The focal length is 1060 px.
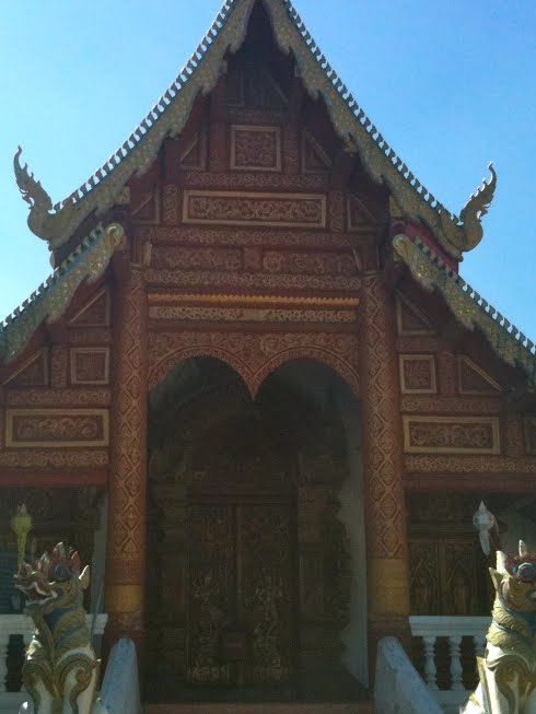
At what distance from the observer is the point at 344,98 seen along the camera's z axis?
9092mm

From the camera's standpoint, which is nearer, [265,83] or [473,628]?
[473,628]

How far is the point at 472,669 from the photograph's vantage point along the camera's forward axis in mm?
9448

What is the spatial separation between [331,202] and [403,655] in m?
3.91

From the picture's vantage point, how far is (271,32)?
31.0ft

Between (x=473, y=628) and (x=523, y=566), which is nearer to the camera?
(x=523, y=566)

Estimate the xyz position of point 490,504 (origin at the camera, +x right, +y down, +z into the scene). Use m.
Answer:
(2.12, 1.41, 10.15)

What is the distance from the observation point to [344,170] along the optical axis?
938 cm

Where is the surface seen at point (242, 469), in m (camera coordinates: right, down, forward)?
(-0.26, 1.12, 10.50)

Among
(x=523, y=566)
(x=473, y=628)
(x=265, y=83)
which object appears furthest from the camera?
(x=265, y=83)

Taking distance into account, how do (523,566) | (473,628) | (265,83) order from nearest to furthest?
(523,566) < (473,628) < (265,83)

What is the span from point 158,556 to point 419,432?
2918 mm

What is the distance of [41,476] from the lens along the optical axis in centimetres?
834

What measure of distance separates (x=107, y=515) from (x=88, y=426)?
73cm

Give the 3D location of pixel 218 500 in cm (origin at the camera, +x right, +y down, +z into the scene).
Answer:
(-49, 141, 1038)

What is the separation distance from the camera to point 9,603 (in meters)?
9.22

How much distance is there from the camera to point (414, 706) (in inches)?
280

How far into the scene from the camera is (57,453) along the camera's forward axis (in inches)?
331

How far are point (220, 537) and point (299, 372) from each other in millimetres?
1841

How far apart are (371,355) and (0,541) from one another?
151 inches

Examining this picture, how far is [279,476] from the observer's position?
10501 mm

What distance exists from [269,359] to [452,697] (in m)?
3.03
